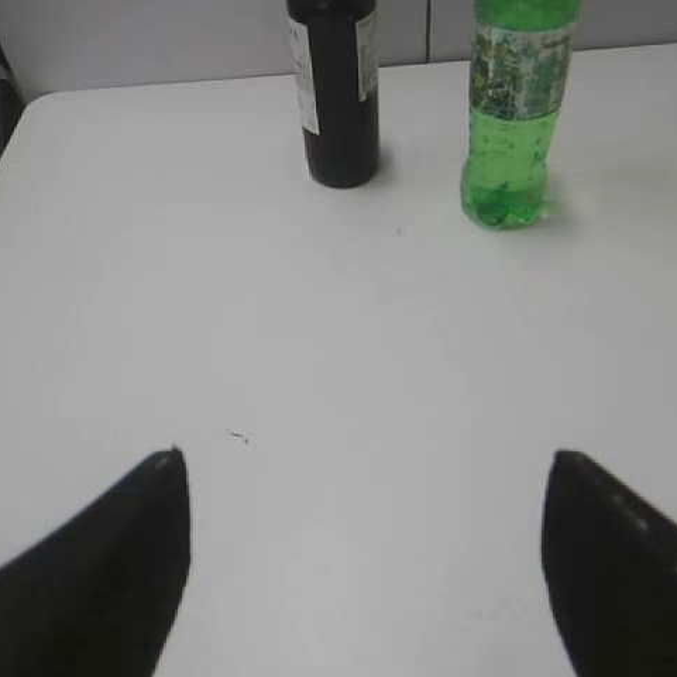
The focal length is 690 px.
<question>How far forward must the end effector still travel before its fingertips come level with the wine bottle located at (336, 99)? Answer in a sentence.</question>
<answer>Along the gripper's pointing direction, the wine bottle located at (336, 99) lies ahead of the fingertips by 0.388 metres.</answer>
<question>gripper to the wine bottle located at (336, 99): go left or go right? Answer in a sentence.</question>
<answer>The lateral correction needed for the wine bottle located at (336, 99) is to the left.</answer>
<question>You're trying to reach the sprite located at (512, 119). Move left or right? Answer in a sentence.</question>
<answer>The sprite located at (512, 119) is positioned to the gripper's right.</answer>
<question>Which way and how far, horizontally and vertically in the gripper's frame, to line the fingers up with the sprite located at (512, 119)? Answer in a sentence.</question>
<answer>In the gripper frame, pointing the fingers straight at the sprite located at (512, 119) calls for a shift of 0.092 metres right and 0.038 metres up.</answer>
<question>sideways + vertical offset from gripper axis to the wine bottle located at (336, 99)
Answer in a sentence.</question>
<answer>Aligning the claw with the wine bottle located at (336, 99) in the gripper frame takes 0.015 metres left and 0.047 metres up.</answer>
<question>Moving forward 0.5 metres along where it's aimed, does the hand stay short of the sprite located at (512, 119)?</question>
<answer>No.</answer>
